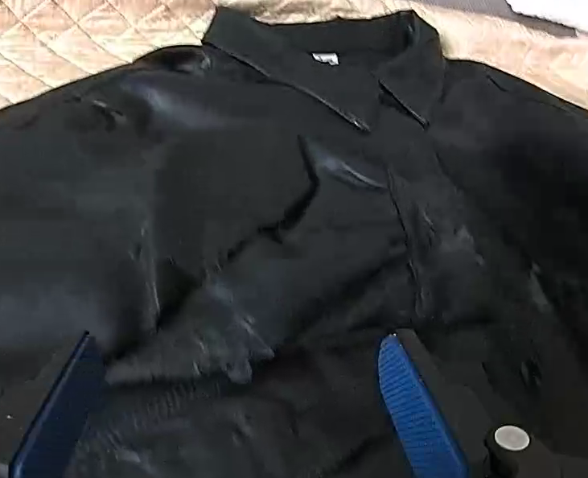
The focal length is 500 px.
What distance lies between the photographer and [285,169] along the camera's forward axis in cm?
25.8

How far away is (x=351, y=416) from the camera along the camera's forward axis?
0.619ft

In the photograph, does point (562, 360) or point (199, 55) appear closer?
point (562, 360)

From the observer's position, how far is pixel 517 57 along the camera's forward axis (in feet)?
1.475

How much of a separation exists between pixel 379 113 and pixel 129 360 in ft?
0.746

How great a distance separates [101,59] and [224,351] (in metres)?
0.241

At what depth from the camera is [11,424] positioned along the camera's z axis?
0.071 m

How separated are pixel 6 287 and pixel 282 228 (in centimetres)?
12.5

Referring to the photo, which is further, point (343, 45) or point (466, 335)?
point (343, 45)

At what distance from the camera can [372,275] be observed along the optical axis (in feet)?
0.726

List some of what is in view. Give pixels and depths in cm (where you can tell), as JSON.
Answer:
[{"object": "small white tag", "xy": [326, 59]}, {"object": "black collared shirt", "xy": [244, 218], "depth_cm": 22.6}]

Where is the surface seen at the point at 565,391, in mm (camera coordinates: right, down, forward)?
(141, 79, 219)

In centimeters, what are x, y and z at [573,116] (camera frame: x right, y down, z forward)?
(25.2, -10.3, 38.2)

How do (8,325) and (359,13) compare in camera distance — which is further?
(359,13)

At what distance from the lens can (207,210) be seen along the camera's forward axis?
22.1cm

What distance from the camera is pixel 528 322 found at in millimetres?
245

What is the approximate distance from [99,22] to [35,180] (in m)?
0.169

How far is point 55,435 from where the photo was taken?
77mm
